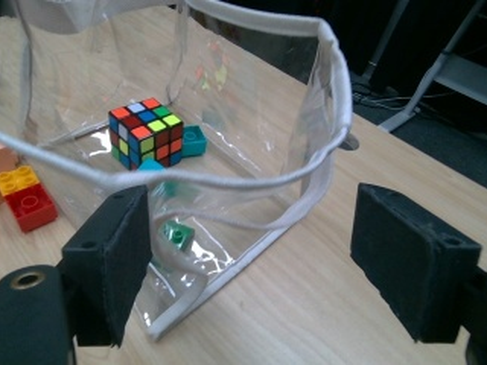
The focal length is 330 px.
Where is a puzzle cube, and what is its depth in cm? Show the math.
Position in the image: (146, 128)
Edges: (112, 136), (181, 130)
Span in the image = sqrt((181 - 112)^2 + (136 - 130)^2) = 69 px
Physical span: about 7.3 cm
Depth = focal length * physical span / span in the image = 330 * 7.3 / 69 = 34.9 cm
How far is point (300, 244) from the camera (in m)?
0.331
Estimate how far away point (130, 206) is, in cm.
8.3
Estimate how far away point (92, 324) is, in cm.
6.9
